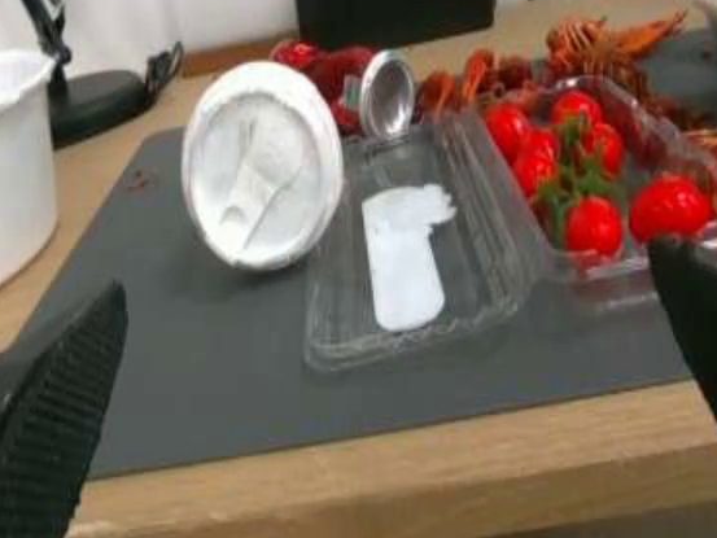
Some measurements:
(1) When you look at this picture and think about how far things are from the camera, which would you say is nearer, pixel (480, 173) or pixel (193, 52)?
Options: pixel (480, 173) | pixel (193, 52)
Solution: pixel (480, 173)
(2) When you look at this picture and think about how far things are from the camera, which would you say is nearer, pixel (305, 145) or pixel (237, 397)?
Options: pixel (305, 145) | pixel (237, 397)
Solution: pixel (237, 397)
(3) When you look at this picture and think about how far things are from the camera, which would you say is nearer, pixel (475, 187) or pixel (3, 440)?
Options: pixel (3, 440) | pixel (475, 187)
Solution: pixel (3, 440)
(4) If I'm looking through this camera, how far away is pixel (278, 332)?
Options: 18.4 cm | 31.6 cm
Solution: 31.6 cm
(5) Judging from the image, how far is pixel (305, 145) from pixel (3, 440)?
Options: 47.5 cm | 26.0 cm
Solution: 26.0 cm
